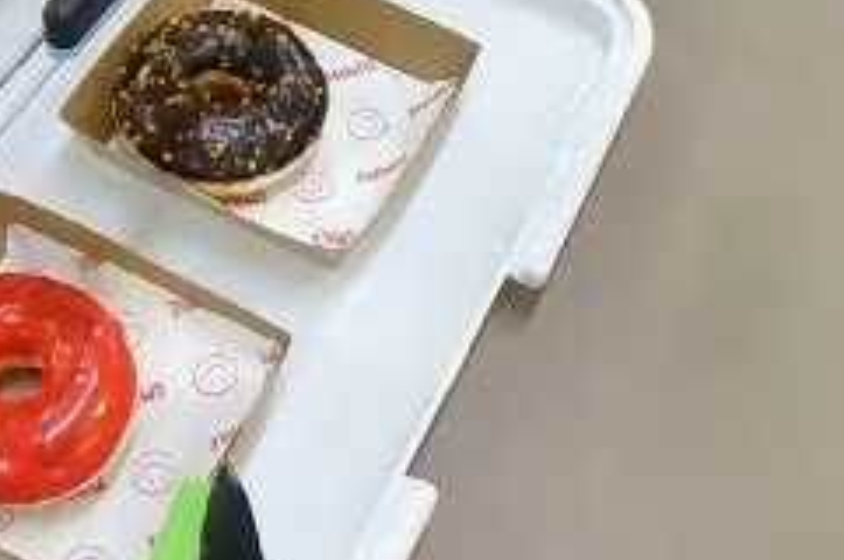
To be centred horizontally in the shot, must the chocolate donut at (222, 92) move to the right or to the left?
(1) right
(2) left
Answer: (1)
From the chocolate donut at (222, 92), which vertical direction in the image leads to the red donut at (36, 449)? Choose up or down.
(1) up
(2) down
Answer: (2)
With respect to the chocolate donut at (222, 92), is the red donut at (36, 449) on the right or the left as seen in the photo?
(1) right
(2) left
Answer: (2)
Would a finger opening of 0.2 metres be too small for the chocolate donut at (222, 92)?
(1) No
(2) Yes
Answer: (1)
